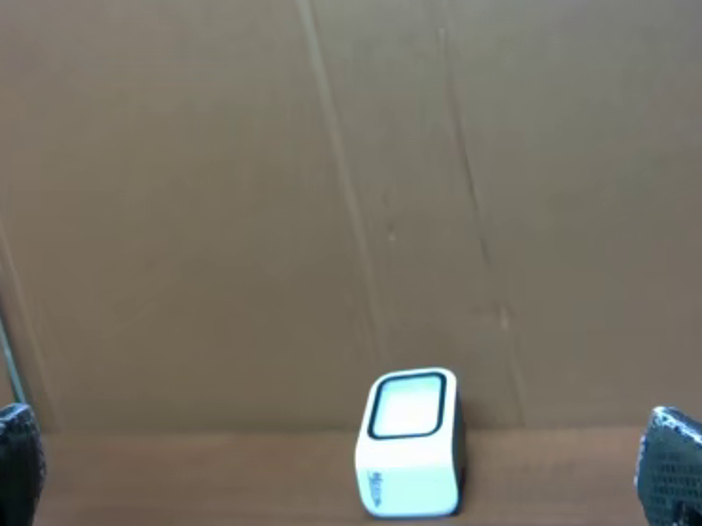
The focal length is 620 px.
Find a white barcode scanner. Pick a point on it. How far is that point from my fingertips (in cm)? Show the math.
Where the fingertips would meet: at (337, 440), depth ≈ 9.5 cm
White barcode scanner: at (413, 428), depth ≈ 56.2 cm
Ahead = object depth - fingertip depth = 56.2 - 9.5 = 46.7 cm
Right of the fingertips ≈ 6.8 cm
Down from the fingertips ≈ 16.1 cm
Distance = √(ahead² + right² + down²) = √(46.7² + 6.8² + 16.1²) = 49.9 cm
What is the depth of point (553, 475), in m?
0.550
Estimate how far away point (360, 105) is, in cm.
67.4
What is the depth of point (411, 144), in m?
0.657
